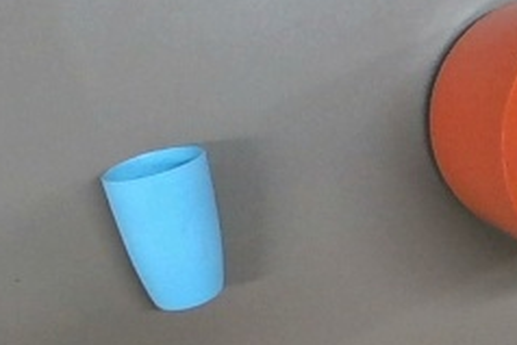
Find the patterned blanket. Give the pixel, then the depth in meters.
no patterned blanket visible
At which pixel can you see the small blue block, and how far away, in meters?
no small blue block visible
